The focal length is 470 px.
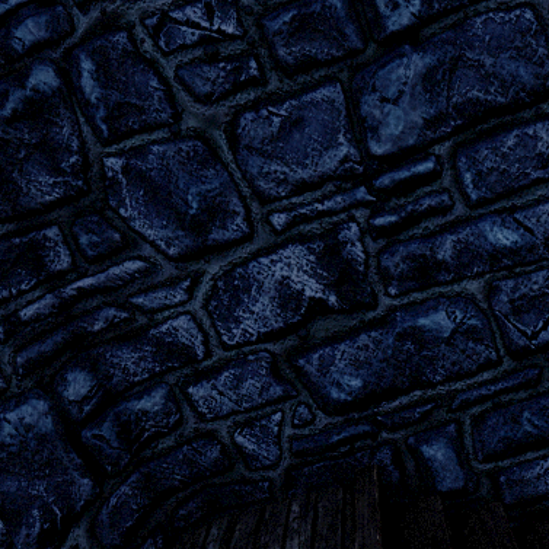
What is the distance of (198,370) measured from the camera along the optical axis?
3341 millimetres

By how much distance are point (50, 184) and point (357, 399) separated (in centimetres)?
240

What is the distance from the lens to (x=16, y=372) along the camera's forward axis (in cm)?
292

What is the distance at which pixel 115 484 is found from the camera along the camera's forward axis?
335 cm

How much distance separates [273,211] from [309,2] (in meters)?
1.24

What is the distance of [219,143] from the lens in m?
2.81

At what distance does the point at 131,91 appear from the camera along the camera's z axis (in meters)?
2.80

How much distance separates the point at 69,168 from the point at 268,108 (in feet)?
4.28

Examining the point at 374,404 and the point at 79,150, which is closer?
the point at 79,150

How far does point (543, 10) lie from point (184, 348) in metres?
3.01

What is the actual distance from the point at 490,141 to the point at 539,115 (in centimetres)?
31

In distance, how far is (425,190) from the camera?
2.68 metres

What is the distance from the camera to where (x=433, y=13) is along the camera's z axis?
7.71 ft

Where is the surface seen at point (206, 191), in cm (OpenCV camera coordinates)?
(-41, -53, 292)

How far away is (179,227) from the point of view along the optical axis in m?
3.03

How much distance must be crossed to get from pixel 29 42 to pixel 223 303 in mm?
1937

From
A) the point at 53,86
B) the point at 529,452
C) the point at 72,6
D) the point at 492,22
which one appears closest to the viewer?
the point at 492,22

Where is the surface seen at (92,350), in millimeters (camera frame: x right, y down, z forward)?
(-1147, 461, 3298)

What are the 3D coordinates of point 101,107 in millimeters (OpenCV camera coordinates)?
(-1027, -1021, 2863)

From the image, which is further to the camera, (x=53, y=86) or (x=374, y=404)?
(x=374, y=404)

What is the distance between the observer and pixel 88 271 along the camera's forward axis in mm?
3195

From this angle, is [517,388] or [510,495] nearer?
[517,388]

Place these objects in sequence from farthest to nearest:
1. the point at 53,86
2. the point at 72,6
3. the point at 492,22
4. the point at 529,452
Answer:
the point at 529,452 → the point at 53,86 → the point at 72,6 → the point at 492,22
